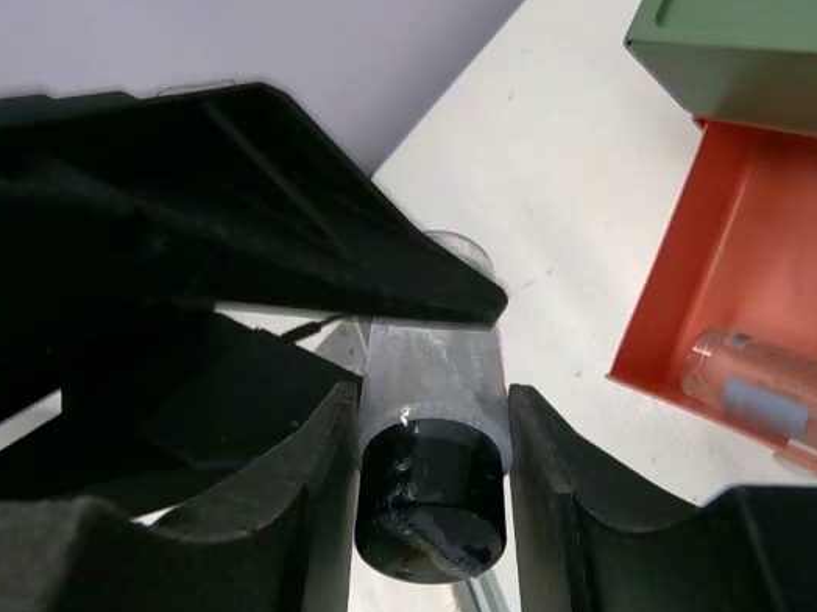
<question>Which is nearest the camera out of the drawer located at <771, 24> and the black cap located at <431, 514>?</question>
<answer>the black cap</answer>
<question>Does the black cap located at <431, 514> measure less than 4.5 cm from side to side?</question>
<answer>yes</answer>
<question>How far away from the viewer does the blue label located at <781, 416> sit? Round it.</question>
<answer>28 cm</answer>
